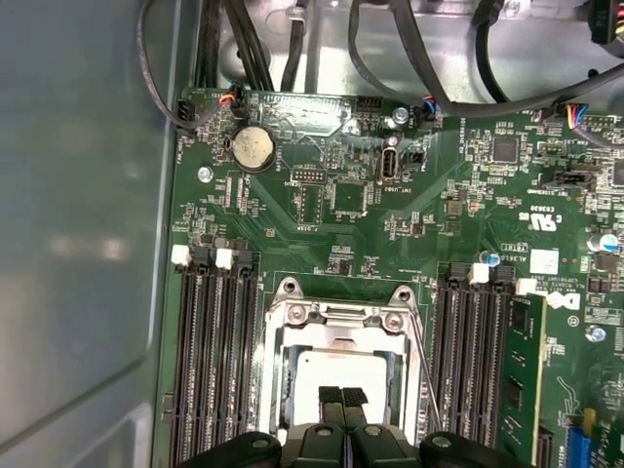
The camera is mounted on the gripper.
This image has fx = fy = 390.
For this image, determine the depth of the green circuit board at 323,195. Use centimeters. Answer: 19.0
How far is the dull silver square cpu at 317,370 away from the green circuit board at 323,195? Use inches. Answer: 3.3
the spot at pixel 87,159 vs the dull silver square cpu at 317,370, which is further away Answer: dull silver square cpu at 317,370
